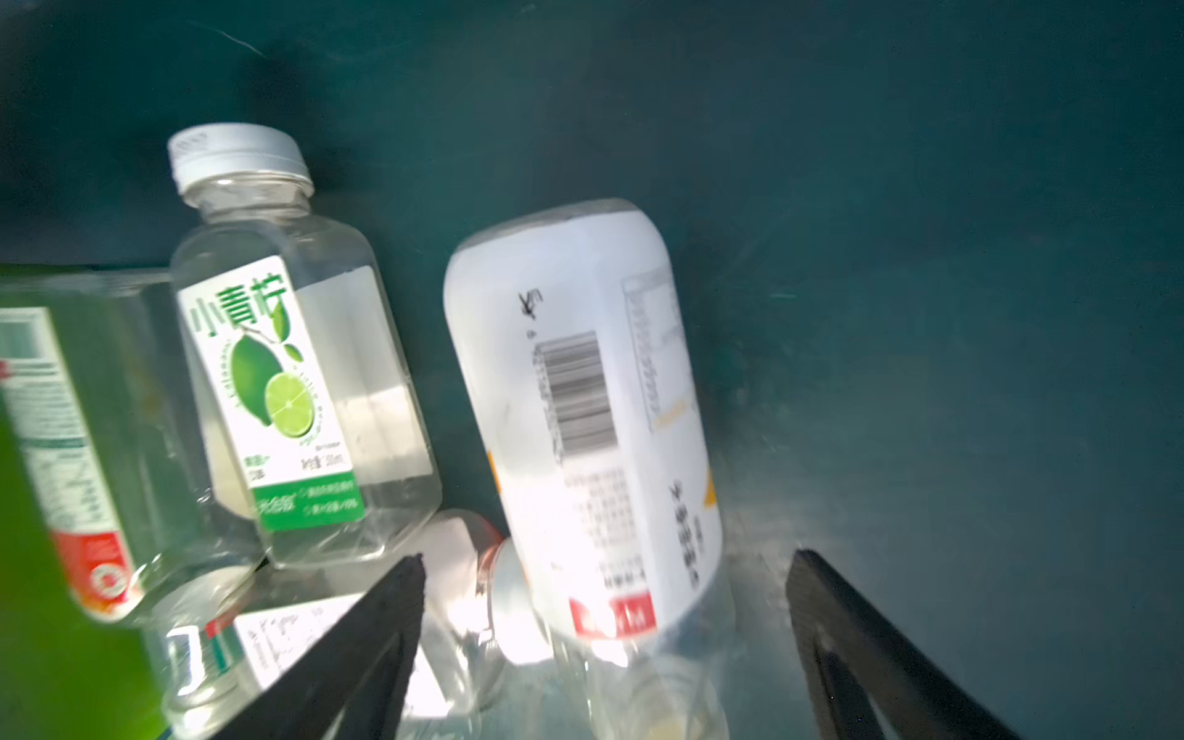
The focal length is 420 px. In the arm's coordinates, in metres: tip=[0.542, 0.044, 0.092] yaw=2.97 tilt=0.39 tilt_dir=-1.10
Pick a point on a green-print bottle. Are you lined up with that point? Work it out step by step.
Green-print bottle: at (293, 350)
Spot straight below the gripper: (598, 555)
Gap right in the image ≈ -0.116 m
Gap up in the image ≈ 0.038 m
Image right, in the arm's axes = (cos(yaw), sin(yaw)) = (cos(2.97), sin(2.97)) = (-0.985, 0.171)
Image up, in the arm's axes = (-sin(yaw), cos(yaw)) = (-0.171, -0.985)
Move = gap right · image right + gap up · image up = -0.116 · (-0.985, 0.171) + 0.038 · (-0.171, -0.985) = (0.108, -0.057) m
Target = tip + move = (0.542, 0.044) + (0.108, -0.057) = (0.650, -0.013) m
Distance to move = √(0.108² + (-0.057)²) = 0.122 m
Lined up (within 0.02 m)? 0.122 ≥ 0.02, so no
